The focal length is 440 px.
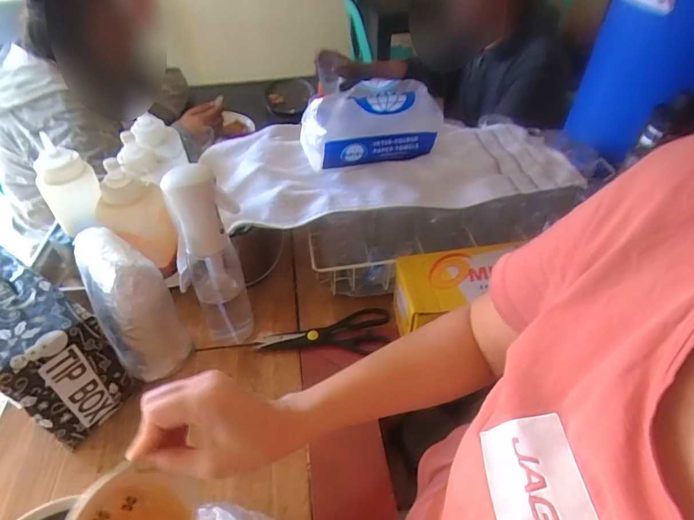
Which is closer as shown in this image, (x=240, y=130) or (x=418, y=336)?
(x=418, y=336)

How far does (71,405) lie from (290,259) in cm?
39.3

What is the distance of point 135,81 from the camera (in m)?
1.176

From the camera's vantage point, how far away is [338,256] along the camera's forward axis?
26.14 inches

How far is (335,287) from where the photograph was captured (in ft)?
2.273

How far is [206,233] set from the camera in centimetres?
52.3

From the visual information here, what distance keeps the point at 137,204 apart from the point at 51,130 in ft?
1.763

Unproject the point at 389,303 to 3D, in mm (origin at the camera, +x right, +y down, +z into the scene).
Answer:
(68, 70, 698)

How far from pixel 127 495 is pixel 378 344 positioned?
37.2 cm

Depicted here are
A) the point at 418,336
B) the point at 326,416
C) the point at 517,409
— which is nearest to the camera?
the point at 517,409

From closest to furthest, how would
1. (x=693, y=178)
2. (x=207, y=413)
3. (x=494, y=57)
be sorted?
(x=693, y=178) < (x=207, y=413) < (x=494, y=57)

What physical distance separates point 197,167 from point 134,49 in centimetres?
84.5

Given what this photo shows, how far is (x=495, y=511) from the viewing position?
8.97 inches

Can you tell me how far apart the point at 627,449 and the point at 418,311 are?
0.375 m

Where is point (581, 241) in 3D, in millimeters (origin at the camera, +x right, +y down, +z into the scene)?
(140, -11, 261)

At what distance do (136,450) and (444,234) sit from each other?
51.3 cm

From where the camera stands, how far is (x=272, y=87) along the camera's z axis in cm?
143.0

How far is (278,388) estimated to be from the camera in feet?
1.966

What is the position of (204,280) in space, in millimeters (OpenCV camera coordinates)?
(-198, 28, 606)

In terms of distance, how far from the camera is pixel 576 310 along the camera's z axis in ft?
0.811

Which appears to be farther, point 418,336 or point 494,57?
point 494,57

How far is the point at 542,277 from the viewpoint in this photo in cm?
30.7

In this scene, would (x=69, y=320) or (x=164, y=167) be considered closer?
(x=69, y=320)
